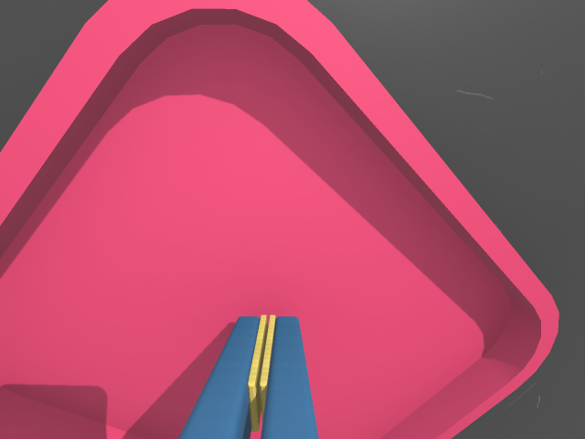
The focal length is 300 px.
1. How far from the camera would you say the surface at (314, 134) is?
about 76 millimeters
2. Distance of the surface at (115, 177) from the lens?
about 72 millimeters
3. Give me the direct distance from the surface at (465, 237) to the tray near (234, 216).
about 68 millimeters
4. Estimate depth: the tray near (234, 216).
about 81 millimeters
